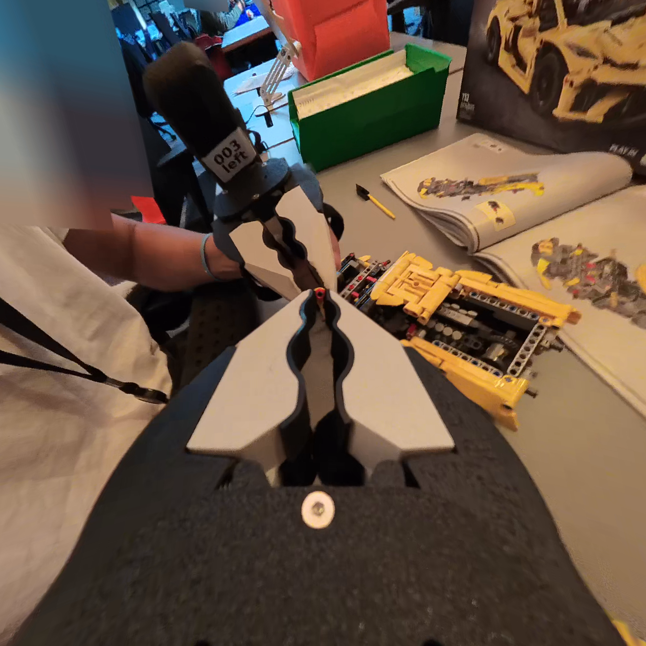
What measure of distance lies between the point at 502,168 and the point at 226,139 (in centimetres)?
41.3

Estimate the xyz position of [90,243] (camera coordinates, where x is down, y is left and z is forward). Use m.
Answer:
(-0.105, 0.306, 0.357)

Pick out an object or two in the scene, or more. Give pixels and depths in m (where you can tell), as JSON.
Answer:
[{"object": "red pin", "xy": [319, 293]}, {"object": "green bin", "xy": [367, 115], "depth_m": 0.501}, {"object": "half-built yellow car", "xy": [436, 314]}, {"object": "open manual", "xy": [524, 195], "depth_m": 0.316}]

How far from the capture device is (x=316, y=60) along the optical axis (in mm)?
852

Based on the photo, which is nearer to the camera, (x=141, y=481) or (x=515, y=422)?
(x=141, y=481)

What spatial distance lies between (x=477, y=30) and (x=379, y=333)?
24.04 inches

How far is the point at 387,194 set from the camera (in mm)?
459

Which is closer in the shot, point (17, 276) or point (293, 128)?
point (17, 276)

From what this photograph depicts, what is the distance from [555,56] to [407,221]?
27.2 centimetres

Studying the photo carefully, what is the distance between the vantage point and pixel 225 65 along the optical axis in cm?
235.8

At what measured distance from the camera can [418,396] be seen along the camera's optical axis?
0.252 feet

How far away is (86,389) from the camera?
0.280 metres

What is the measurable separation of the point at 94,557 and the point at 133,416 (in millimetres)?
322

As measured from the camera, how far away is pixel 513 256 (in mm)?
289

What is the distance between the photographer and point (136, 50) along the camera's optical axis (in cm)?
321.0

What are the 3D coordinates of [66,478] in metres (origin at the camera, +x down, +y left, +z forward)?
(0.136, 0.225, 0.237)

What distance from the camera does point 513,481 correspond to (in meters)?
0.057

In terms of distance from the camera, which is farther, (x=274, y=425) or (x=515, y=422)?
(x=515, y=422)
